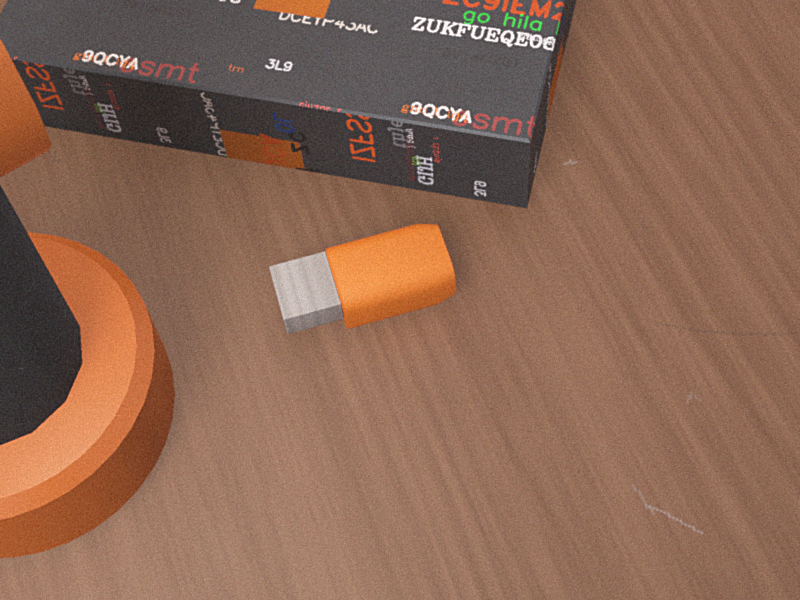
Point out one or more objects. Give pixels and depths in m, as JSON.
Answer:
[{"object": "plug", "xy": [366, 279], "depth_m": 0.377}]

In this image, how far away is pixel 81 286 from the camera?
36.2 centimetres

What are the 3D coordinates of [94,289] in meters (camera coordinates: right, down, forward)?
(-0.086, -0.003, 0.361)

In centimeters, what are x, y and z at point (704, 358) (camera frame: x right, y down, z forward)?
(8.9, 1.7, 37.8)

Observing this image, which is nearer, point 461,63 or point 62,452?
point 62,452

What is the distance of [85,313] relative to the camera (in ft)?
1.172

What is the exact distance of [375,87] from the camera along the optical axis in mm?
390

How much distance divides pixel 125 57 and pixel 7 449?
0.133m

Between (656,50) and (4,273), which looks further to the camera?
(656,50)

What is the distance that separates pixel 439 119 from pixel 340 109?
0.030 metres

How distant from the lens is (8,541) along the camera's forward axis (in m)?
0.345

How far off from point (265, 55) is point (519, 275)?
0.341 ft

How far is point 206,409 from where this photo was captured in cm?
37.9

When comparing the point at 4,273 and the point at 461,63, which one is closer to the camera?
the point at 4,273

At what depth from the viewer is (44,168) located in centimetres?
42.7

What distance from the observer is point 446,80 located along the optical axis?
39.0 centimetres

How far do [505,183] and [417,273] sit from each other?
45mm

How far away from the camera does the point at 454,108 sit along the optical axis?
38.5cm
